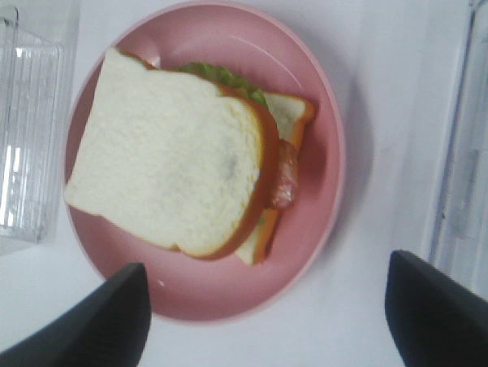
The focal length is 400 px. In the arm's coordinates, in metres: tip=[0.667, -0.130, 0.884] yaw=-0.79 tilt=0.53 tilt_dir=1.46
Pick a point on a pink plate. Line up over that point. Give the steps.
Pink plate: pixel (233, 36)
Where the gripper would land: (323, 245)
Offset right in the image ≈ -0.061 m
Offset up in the image ≈ 0.130 m
Image right, in the arm's axes = (cos(yaw), sin(yaw)) = (cos(-0.79), sin(-0.79)) = (0.704, -0.710)
Image up, in the arm's axes = (-sin(yaw), cos(yaw)) = (0.710, 0.704)
Move = offset right × image right + offset up × image up = -0.061 × (0.704, -0.710) + 0.130 × (0.710, 0.704) = (0.049, 0.135) m
New position = tip + move = (0.667, -0.130) + (0.049, 0.135) = (0.716, 0.005) m
Distance to move = √(0.049² + 0.135²) = 0.144 m
Lined up before moving (within 0.02 m)? 0.144 ≥ 0.02, so no
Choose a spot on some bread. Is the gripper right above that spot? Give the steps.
Bread: pixel (174, 166)
Where the gripper would land: (323, 245)
Offset right in the image ≈ -0.079 m
Offset up in the image ≈ 0.043 m
Image right, in the arm's axes = (cos(yaw), sin(yaw)) = (cos(-0.79), sin(-0.79)) = (0.704, -0.710)
Image up, in the arm's axes = (-sin(yaw), cos(yaw)) = (0.710, 0.704)
Move = offset right × image right + offset up × image up = -0.079 × (0.704, -0.710) + 0.043 × (0.710, 0.704) = (-0.025, 0.086) m
New position = tip + move = (0.667, -0.130) + (-0.025, 0.086) = (0.642, -0.044) m
Distance to move = √((-0.025)² + 0.086²) = 0.090 m
Lined up (within 0.02 m)? 0.090 ≥ 0.02, so no
